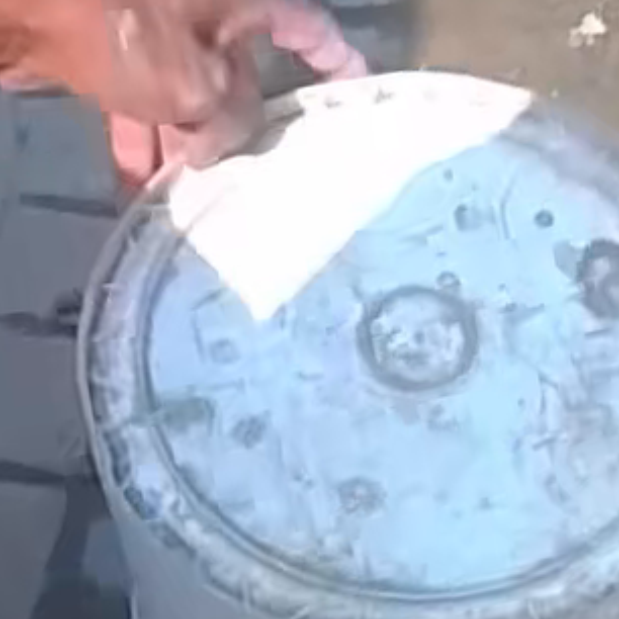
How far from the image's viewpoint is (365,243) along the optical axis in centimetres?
54.9

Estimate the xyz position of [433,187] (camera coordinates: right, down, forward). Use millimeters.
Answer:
(51, -50, 564)

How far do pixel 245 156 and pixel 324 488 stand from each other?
0.155 m

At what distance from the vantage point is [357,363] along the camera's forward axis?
520 mm

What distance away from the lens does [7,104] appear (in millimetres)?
1020

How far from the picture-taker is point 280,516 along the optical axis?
1.607ft

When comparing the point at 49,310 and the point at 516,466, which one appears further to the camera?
the point at 49,310

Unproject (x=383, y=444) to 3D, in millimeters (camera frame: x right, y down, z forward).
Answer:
(27, 50, 505)

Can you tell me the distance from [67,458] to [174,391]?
0.424 metres

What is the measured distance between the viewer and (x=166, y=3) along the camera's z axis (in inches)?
19.79

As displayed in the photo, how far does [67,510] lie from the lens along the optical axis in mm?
895

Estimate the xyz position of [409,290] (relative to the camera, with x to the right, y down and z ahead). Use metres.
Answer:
(0.039, -0.007, 0.537)

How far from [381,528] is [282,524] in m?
0.035

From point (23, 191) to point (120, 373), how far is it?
0.513 metres

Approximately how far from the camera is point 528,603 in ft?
1.530

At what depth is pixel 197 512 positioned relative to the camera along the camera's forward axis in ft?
1.614

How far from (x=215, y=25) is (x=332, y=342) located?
0.409 ft

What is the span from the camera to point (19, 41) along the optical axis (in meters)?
0.496

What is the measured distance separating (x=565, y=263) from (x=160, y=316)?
0.160 m
